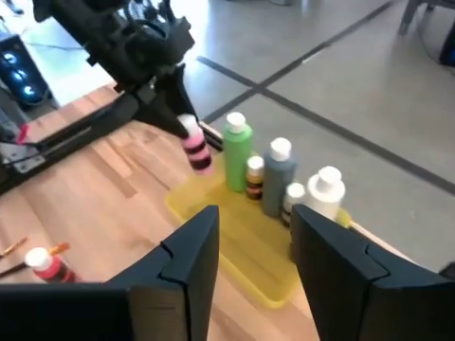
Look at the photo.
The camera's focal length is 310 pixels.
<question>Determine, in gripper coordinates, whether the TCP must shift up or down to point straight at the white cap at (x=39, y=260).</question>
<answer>Down</answer>
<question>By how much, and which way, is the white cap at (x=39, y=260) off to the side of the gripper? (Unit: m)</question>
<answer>Left: 0.274 m</answer>
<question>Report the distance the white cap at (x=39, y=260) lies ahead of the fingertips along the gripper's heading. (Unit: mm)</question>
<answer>Roughly 249 mm</answer>
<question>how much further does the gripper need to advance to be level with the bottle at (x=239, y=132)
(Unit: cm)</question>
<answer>Roughly 38.4 cm</answer>
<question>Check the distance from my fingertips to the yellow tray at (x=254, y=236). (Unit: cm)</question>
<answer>Roughly 43.6 cm</answer>
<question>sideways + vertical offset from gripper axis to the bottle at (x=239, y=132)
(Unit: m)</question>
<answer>Left: 0.001 m, down: 0.065 m</answer>
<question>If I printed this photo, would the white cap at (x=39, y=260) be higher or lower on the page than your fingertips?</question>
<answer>Lower</answer>
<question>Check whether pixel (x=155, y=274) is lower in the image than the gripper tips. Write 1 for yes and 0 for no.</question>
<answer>1</answer>
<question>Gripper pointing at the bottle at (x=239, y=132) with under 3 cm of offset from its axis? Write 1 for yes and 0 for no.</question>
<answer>0</answer>
